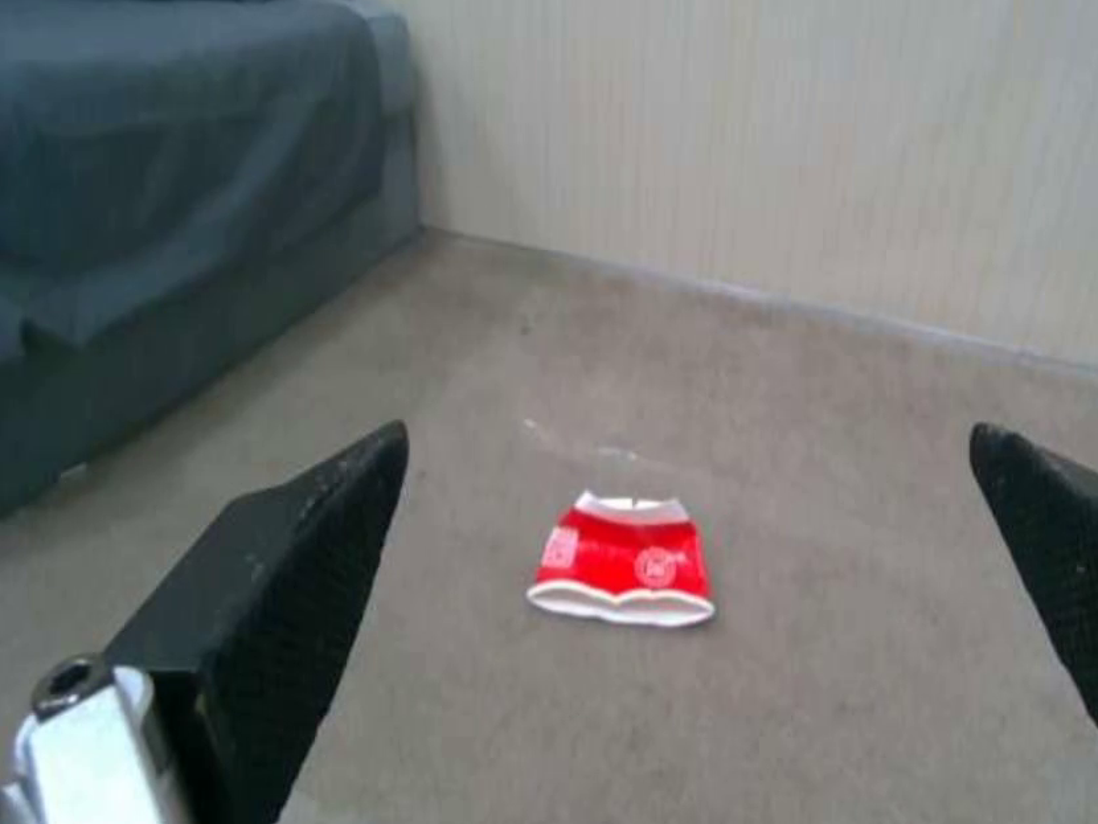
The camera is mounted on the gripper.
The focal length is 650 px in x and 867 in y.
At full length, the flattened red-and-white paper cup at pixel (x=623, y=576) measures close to 15.5 centimeters.
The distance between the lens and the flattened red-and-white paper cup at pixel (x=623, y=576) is 60.3 centimeters.
